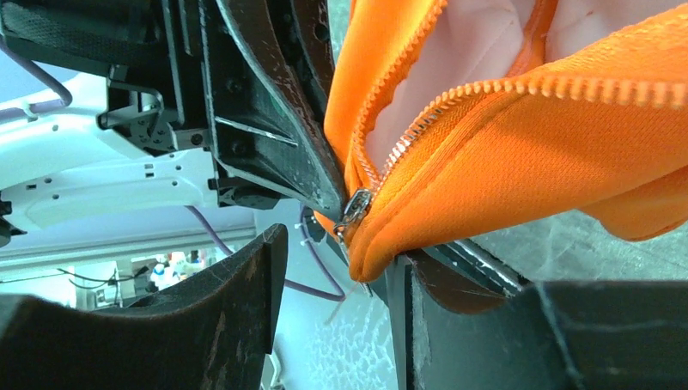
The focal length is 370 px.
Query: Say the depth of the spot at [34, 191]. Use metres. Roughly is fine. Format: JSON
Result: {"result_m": 0.37}
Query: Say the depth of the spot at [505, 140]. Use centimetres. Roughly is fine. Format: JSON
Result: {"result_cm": 10}
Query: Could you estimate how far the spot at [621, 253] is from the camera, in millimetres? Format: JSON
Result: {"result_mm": 207}
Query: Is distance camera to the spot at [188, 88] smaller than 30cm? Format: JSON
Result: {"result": true}
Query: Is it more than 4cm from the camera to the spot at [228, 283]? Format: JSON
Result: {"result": true}
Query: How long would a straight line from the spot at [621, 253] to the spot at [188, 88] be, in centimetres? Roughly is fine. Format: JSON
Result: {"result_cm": 25}
